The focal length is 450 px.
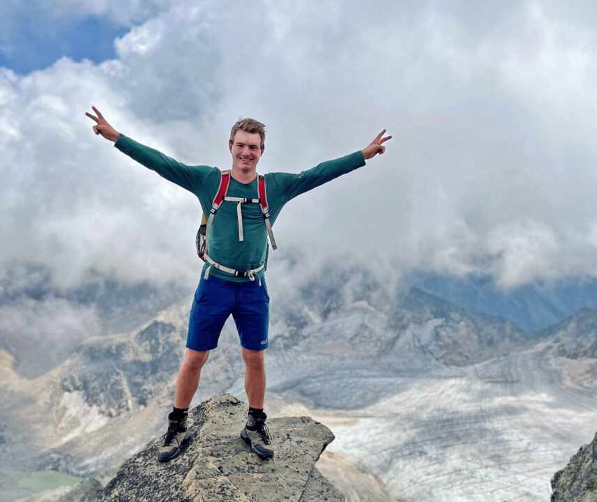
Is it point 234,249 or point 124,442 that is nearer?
point 234,249

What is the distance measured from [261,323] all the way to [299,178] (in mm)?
2195

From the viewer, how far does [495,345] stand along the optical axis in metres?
77.4

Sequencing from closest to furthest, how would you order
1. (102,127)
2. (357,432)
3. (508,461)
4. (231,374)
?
(102,127) → (508,461) → (357,432) → (231,374)

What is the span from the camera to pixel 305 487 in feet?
23.9

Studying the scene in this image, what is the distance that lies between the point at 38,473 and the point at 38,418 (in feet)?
46.4

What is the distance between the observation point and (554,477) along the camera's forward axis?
29.7 ft

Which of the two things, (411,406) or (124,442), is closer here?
(411,406)

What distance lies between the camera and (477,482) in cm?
3186

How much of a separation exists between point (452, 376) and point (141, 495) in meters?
55.5

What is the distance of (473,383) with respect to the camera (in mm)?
53000

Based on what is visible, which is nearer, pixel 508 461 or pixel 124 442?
pixel 508 461

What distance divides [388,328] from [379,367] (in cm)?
1283

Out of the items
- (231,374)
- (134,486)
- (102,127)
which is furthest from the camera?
(231,374)

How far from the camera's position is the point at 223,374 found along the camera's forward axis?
217 feet

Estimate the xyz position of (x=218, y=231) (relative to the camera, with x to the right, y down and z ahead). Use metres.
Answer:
(-1.10, -0.26, 6.21)

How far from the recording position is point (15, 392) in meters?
74.2

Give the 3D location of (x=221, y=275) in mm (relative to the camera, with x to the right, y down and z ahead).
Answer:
(-1074, 335, 6285)

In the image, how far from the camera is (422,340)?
71250mm

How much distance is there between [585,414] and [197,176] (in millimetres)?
49339

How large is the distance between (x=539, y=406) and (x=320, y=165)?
4839 centimetres

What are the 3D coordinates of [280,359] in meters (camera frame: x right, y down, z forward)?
(-2.82, 16.52, 68.69)

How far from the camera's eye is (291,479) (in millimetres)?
7004
